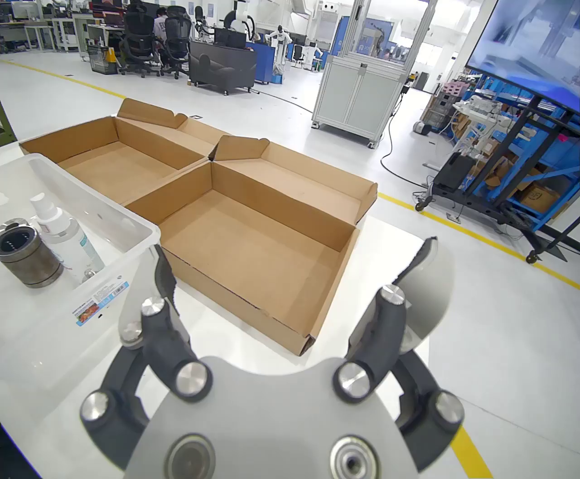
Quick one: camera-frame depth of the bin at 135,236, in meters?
About 0.290 meters

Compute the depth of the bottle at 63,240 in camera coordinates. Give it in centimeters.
About 23.8 centimeters

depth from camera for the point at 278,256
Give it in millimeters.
About 388 millimeters

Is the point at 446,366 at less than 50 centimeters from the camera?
No

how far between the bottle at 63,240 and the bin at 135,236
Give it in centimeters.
About 7.4 centimeters

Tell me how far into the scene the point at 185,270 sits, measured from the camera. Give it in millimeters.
About 300 millimeters

